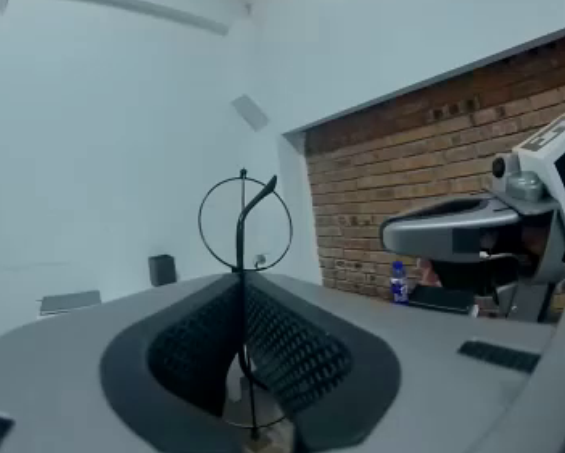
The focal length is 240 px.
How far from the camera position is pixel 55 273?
0.748m

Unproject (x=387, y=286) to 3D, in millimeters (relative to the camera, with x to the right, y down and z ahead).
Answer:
(547, 326, 1302)

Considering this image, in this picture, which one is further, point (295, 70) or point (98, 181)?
point (295, 70)

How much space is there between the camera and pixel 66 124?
2.308 feet

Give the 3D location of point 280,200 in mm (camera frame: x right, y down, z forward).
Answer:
(-7, -139, 1345)

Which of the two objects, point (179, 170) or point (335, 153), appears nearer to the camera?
point (179, 170)

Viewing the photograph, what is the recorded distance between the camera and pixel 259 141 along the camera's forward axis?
4.575ft

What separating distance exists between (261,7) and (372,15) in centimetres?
82.2

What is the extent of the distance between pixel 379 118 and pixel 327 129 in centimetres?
30.9

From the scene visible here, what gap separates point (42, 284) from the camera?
0.714 m

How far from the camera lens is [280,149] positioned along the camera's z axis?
1.358 metres

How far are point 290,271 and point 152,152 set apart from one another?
0.989 m

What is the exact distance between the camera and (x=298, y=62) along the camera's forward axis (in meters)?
1.135

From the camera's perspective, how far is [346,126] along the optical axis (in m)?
1.241

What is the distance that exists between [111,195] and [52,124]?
40.1cm

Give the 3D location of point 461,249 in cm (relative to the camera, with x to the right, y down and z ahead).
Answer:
(14.0, 2.4, 18.0)

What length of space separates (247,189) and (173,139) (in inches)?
20.20

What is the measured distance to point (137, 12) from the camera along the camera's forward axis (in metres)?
0.803

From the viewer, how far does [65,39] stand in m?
0.603

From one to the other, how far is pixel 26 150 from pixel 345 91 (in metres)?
1.441

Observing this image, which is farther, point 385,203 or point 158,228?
point 385,203
